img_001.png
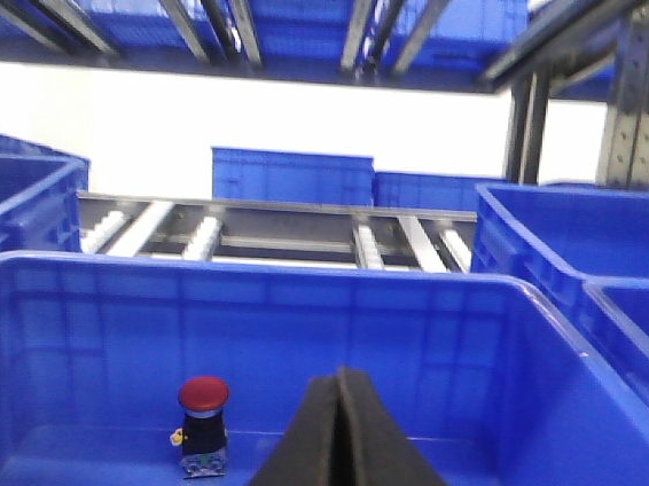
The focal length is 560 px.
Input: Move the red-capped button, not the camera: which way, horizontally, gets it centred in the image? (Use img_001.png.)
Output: Right.
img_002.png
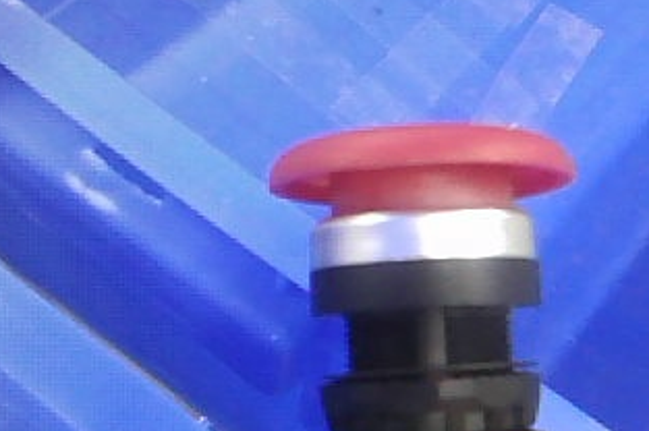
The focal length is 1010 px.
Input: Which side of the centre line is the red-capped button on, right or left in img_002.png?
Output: Right.
